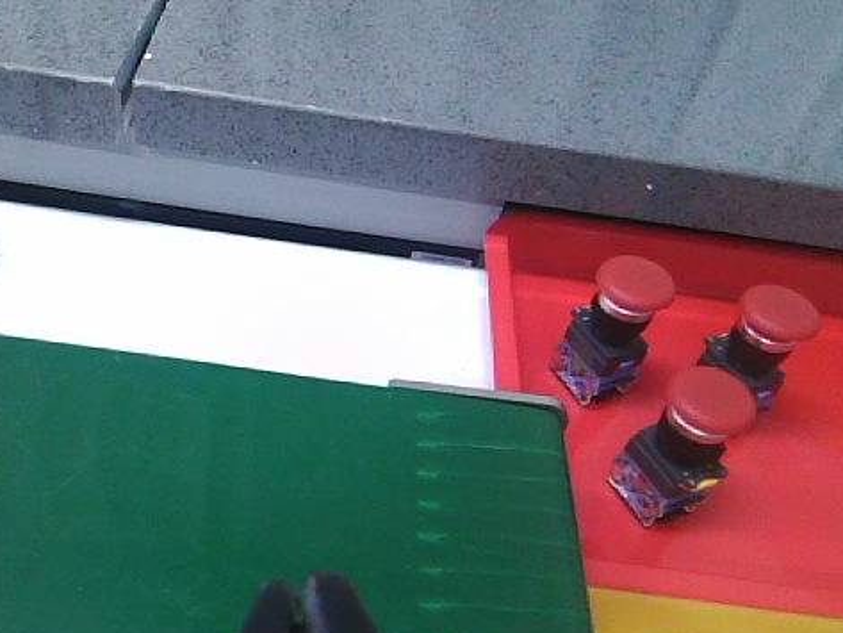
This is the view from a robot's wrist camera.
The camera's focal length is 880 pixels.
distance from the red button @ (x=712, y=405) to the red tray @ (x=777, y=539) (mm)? About 98 millimeters.
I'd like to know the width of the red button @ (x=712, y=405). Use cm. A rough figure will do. About 4 centimeters.
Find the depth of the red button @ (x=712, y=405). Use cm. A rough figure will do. About 38 centimeters.
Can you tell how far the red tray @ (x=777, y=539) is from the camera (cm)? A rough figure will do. About 43 centimeters.
